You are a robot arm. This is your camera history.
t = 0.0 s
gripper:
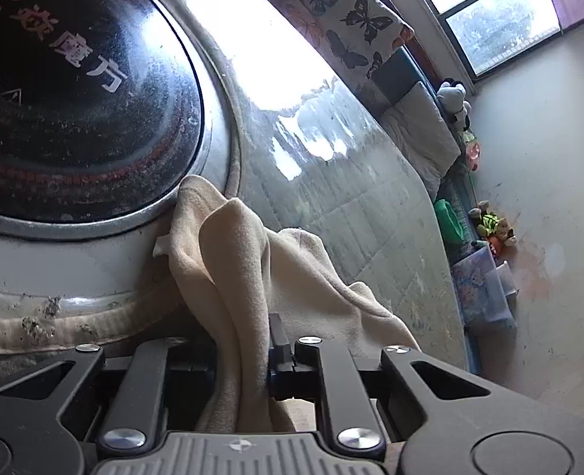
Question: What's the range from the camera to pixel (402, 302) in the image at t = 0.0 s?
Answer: 38.6 cm

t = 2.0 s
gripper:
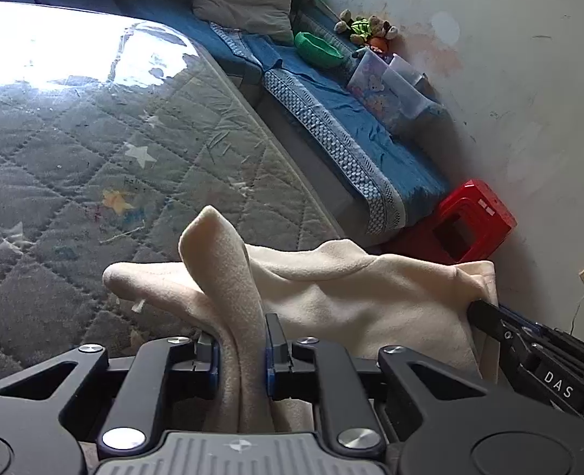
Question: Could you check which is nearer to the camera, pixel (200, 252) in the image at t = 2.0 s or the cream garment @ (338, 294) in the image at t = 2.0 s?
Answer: pixel (200, 252) in the image at t = 2.0 s

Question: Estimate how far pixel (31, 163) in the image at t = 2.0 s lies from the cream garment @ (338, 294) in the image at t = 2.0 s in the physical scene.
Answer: 21.2 cm

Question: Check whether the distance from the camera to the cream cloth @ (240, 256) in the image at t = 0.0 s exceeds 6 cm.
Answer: yep

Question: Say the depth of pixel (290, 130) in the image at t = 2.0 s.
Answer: 154.4 cm

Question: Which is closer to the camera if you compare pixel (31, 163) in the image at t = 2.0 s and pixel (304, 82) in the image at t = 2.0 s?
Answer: pixel (31, 163) in the image at t = 2.0 s

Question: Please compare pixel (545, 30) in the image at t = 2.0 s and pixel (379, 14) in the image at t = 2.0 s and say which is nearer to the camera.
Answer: pixel (545, 30) in the image at t = 2.0 s

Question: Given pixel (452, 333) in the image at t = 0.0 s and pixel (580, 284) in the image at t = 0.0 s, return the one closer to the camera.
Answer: pixel (452, 333) in the image at t = 0.0 s

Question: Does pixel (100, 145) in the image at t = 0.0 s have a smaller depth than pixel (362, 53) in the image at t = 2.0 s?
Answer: yep

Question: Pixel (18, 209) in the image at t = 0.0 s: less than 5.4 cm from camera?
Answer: nope

